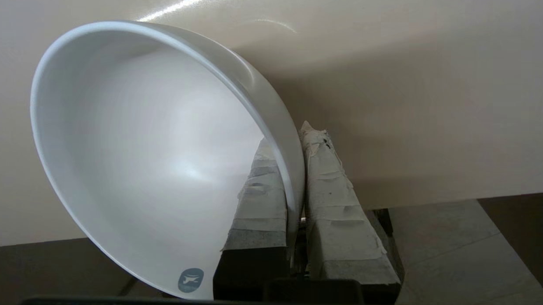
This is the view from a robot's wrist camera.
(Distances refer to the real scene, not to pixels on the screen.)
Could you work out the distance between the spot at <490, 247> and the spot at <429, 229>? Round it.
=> approximately 0.3 m
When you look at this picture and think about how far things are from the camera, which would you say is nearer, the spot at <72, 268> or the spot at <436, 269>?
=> the spot at <72, 268>
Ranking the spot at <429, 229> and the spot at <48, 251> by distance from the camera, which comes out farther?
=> the spot at <429, 229>
